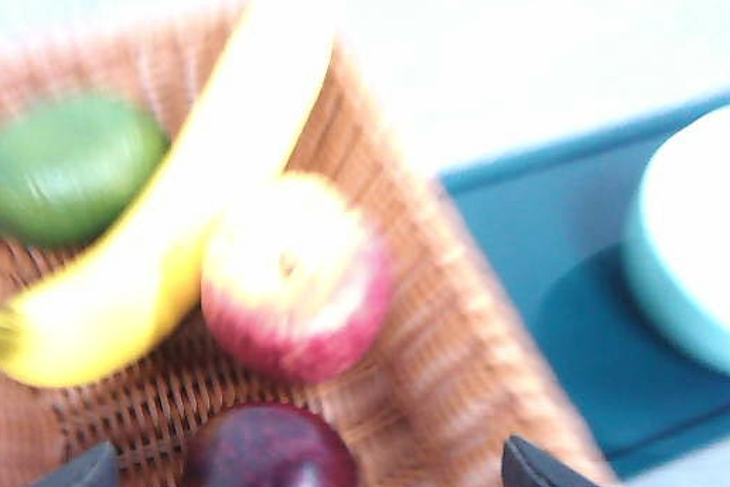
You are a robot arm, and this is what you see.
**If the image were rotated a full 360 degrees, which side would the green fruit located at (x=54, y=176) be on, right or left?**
left

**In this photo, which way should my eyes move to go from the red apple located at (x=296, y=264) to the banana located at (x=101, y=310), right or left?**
left

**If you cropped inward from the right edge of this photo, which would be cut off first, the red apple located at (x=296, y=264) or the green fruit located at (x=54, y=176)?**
the red apple

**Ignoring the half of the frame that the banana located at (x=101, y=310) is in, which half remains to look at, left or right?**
right

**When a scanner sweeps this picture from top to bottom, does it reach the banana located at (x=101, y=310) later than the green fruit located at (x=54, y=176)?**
yes

